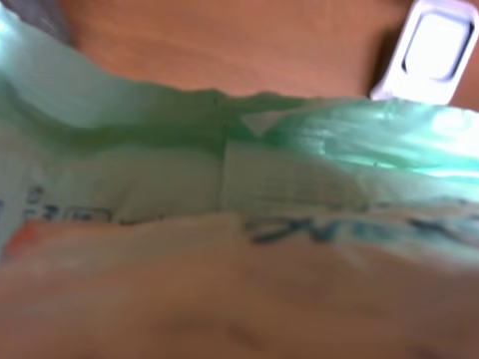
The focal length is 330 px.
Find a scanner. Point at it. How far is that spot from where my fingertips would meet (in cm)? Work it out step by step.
Where the fingertips would meet: at (243, 295), depth ≈ 9.5 cm
Scanner: at (438, 47), depth ≈ 39.5 cm
Ahead = object depth - fingertip depth = 39.5 - 9.5 = 30.0 cm
Right of the fingertips ≈ 23.7 cm
Down from the fingertips ≈ -19.8 cm
Total distance = √(ahead² + right² + down²) = √(30.0² + 23.7² + (-19.8)²) = 43.1 cm
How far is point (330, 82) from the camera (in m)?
0.461
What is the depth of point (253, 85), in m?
0.451
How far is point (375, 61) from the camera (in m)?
0.469
